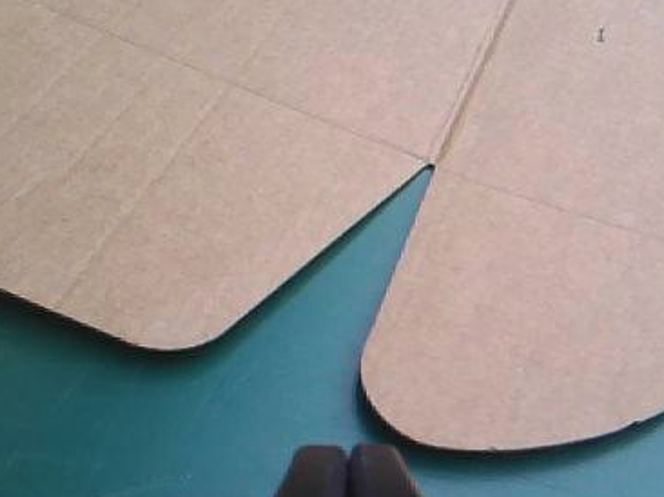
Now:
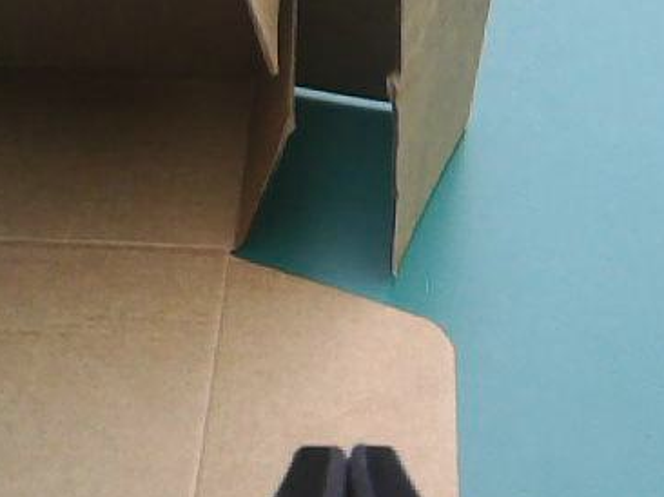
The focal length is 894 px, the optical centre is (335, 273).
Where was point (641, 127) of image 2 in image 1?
out of view
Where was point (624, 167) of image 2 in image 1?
out of view
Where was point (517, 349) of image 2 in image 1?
out of view
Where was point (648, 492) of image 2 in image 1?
out of view
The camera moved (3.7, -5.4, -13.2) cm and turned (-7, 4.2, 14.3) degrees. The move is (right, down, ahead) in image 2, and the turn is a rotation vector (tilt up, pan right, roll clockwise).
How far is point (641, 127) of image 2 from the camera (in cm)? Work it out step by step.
Match in image 1: out of view, so can't triangulate
Depth by eye ~ 42.3 cm
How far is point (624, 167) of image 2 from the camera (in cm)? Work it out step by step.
Match in image 1: out of view, so can't triangulate
Depth by eye ~ 41.1 cm
